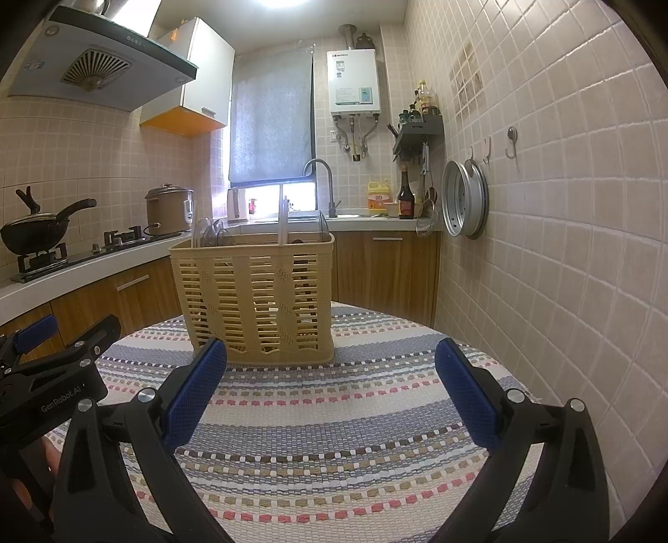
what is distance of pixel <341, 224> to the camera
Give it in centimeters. 122.6 centimeters
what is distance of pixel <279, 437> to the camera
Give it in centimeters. 18.8 centimeters
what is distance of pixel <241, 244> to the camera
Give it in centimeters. 31.5 centimeters
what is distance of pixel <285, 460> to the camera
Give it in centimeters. 16.3 centimeters
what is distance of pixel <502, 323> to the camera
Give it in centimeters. 56.4 centimeters
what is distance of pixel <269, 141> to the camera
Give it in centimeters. 170.7 centimeters
